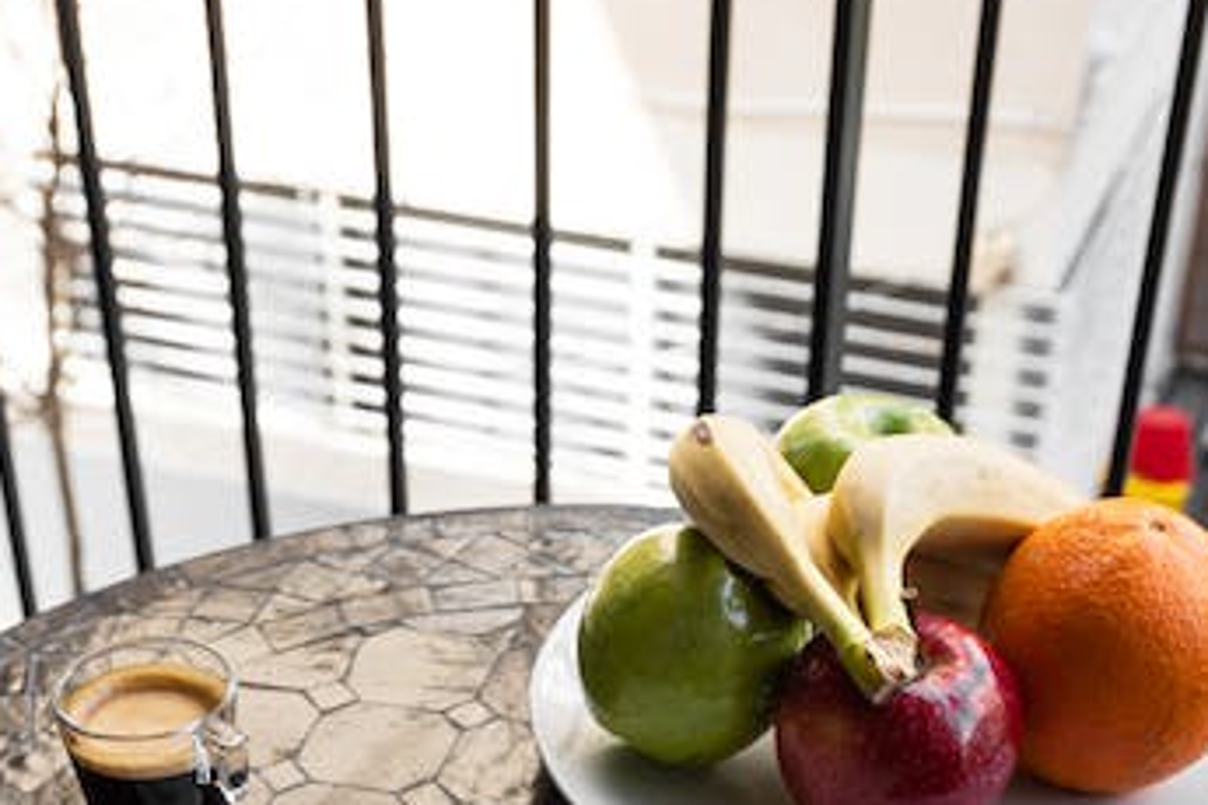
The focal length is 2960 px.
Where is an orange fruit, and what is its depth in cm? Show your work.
Position in the image: (1122, 642)
Opposite edges: (1118, 792), (1125, 498)
Size in pixels = sqrt((1125 - 1118)**2 + (792 - 498)**2) = 294 px
Actual size ~ 9.3 cm
Depth = focal length * actual size / size in pixels = 2960 * 9.3 / 294 = 93.6 cm
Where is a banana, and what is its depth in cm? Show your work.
Position in the image: (779, 540)
Opposite edges: (688, 428), (894, 687)
Size in pixels = sqrt((894 - 688)**2 + (687 - 428)**2) = 331 px
Actual size ~ 10.4 cm
Depth = focal length * actual size / size in pixels = 2960 * 10.4 / 331 = 93.0 cm
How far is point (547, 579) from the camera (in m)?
1.138
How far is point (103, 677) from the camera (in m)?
0.984
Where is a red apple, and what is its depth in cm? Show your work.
Position in the image: (901, 747)
Opposite edges: (789, 789), (1017, 698)
Size in pixels = sqrt((1017 - 789)**2 + (789 - 698)**2) = 245 px
Actual size ~ 7.6 cm
Depth = focal length * actual size / size in pixels = 2960 * 7.6 / 245 = 91.8 cm
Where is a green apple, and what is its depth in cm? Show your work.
Position in the image: (684, 649)
Opposite edges: (642, 533), (719, 757)
Size in pixels = sqrt((719 - 642)**2 + (757 - 533)**2) = 237 px
Actual size ~ 7.5 cm
Depth = focal length * actual size / size in pixels = 2960 * 7.5 / 237 = 93.7 cm
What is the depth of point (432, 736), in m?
1.025
